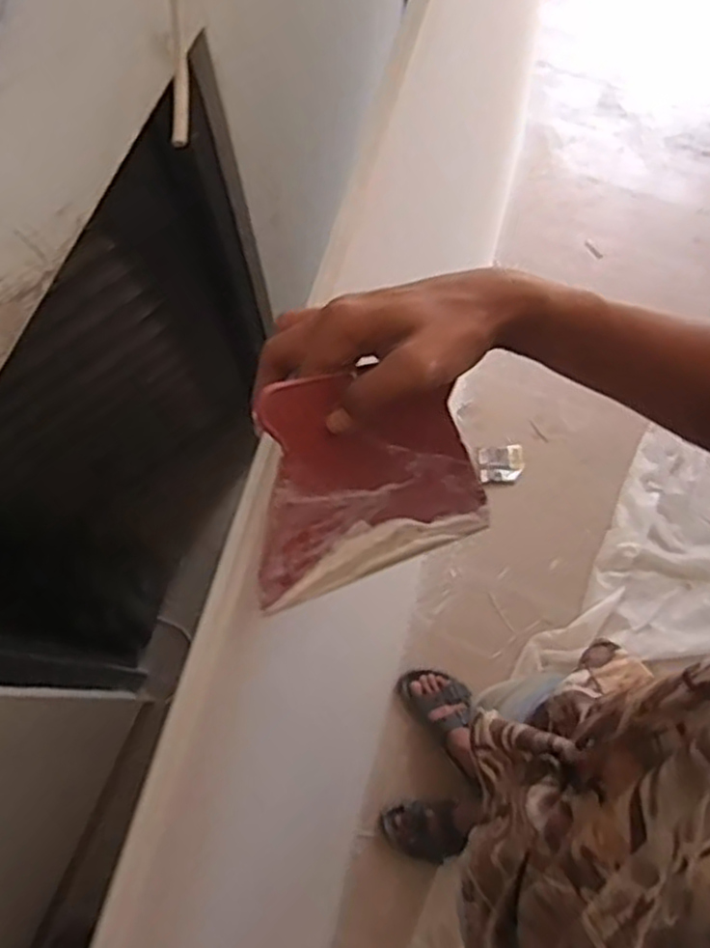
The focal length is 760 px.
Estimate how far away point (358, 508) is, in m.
0.433
